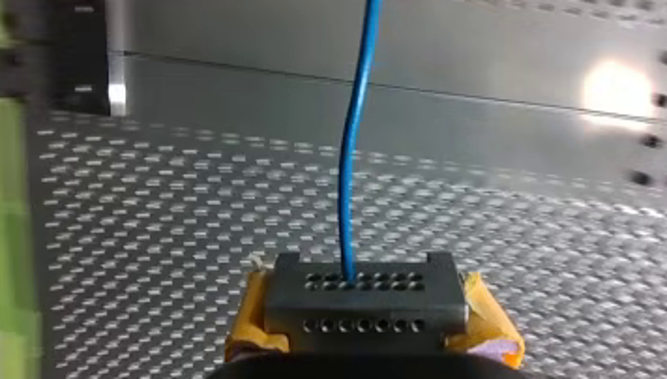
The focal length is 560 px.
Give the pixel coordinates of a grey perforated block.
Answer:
[364,304]

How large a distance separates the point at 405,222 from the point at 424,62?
0.13 metres

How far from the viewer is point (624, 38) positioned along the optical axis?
0.41 m

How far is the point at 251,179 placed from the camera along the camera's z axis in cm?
46.9

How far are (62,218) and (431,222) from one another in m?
0.32

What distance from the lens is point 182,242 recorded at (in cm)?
49.1

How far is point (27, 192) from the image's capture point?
1.618 ft

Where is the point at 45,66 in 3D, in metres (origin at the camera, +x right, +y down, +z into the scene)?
(-0.227, -0.097, 0.462)

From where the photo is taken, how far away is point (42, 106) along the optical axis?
47.1cm

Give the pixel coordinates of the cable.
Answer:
[347, 181]

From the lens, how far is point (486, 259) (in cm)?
46.5

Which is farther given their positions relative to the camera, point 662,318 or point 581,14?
point 662,318

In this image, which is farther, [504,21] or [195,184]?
[195,184]

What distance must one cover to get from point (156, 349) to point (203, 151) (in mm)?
195

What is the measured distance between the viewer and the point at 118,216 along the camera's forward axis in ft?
1.61

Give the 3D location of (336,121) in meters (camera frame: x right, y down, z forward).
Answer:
(0.002, -0.054, 0.449)

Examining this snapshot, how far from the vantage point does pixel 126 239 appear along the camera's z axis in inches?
19.49

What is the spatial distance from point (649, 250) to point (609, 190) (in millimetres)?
62
